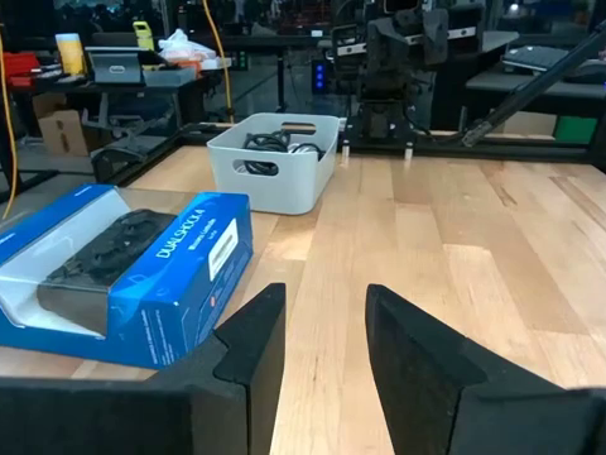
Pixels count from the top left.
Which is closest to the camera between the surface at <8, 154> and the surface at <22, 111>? the surface at <8, 154>
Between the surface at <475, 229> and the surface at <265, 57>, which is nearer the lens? the surface at <475, 229>
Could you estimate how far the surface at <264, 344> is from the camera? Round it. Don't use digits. three inches
